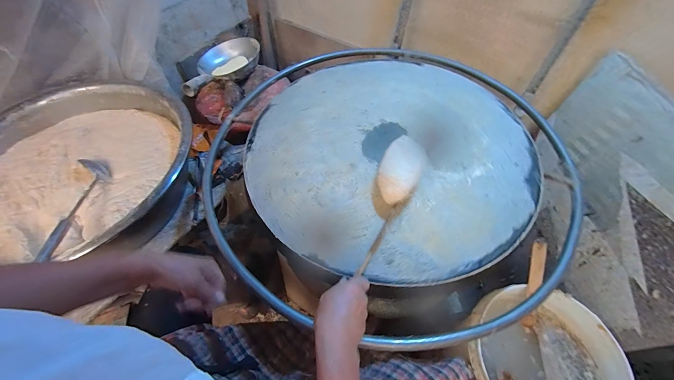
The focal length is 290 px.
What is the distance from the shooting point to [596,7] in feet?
2.255

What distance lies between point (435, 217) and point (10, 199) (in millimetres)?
1011

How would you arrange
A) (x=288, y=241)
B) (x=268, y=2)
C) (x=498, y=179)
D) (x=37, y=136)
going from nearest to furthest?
(x=288, y=241), (x=498, y=179), (x=37, y=136), (x=268, y=2)

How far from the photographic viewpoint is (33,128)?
0.848m

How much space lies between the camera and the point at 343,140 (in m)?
0.658

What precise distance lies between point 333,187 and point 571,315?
0.608 metres

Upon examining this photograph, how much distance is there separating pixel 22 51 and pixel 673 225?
1.613 meters

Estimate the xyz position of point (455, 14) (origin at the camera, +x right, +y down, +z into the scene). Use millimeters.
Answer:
(354, -524, 866)

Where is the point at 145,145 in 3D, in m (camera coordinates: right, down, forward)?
(-0.549, -0.126, 0.827)

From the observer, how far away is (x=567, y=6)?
710 mm

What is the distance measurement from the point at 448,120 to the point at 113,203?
2.736ft

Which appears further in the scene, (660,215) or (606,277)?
(606,277)

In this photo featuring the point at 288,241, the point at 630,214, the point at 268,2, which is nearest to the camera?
the point at 288,241

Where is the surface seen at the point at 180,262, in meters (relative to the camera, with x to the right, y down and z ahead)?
(-0.235, 0.109, 0.434)

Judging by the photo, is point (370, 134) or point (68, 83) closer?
point (370, 134)

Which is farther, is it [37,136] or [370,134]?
[37,136]

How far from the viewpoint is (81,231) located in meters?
0.688

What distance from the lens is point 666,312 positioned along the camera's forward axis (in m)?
0.593

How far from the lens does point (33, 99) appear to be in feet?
2.733

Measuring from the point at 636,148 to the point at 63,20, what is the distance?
1.486 m

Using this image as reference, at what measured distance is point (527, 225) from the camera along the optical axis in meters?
0.538

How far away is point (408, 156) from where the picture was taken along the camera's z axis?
57.8 cm

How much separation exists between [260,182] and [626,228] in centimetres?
84.2
